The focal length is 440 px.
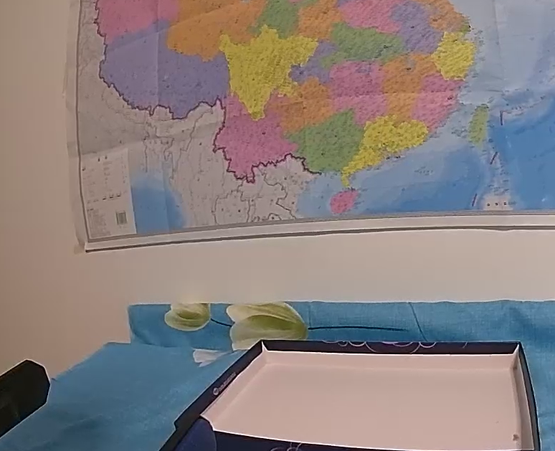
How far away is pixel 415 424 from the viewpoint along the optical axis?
336 millimetres

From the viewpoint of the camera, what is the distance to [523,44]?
426mm

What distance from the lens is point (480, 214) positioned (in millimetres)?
477

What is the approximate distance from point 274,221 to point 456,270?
24.7 cm

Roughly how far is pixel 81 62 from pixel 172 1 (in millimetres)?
225

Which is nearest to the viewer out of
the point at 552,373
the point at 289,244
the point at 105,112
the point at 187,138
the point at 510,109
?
the point at 552,373

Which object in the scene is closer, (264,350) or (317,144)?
(264,350)

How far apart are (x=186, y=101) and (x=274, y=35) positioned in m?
0.164

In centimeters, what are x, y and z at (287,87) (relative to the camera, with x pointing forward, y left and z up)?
(55.7, -0.7, 17.9)

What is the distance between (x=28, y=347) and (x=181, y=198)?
65.0 centimetres

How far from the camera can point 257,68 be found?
1.880ft

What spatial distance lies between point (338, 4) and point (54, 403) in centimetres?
60.1

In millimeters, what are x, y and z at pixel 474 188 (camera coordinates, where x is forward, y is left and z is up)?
(476, -226, 48)

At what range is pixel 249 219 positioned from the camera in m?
0.610

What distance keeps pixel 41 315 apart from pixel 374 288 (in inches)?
29.86

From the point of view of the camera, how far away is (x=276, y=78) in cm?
56.3

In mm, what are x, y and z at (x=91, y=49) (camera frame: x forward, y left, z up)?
(713, 355, 324)

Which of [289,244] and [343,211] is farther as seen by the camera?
[289,244]

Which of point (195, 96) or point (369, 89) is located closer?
point (369, 89)

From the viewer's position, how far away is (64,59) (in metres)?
0.749

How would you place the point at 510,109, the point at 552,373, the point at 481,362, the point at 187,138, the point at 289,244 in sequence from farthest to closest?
1. the point at 187,138
2. the point at 289,244
3. the point at 510,109
4. the point at 481,362
5. the point at 552,373

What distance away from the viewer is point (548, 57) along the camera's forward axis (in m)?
0.414

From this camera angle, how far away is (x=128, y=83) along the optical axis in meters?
0.678
